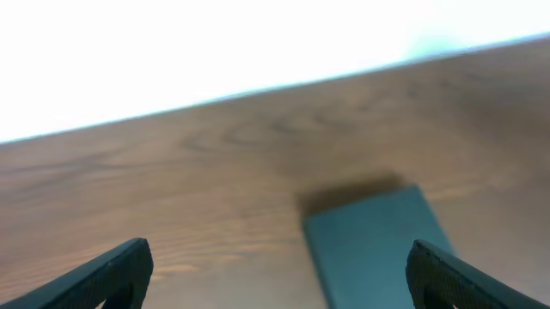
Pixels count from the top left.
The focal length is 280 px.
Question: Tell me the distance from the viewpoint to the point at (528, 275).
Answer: approx. 19.0 in

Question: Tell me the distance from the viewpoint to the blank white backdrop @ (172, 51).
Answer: approx. 21.7 in

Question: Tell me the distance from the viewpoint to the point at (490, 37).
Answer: approx. 28.3 in

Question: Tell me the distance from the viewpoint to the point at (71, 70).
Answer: approx. 21.2 in

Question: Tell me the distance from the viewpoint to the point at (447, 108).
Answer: approx. 25.4 in

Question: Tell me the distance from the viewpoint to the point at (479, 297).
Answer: approx. 2.4 in

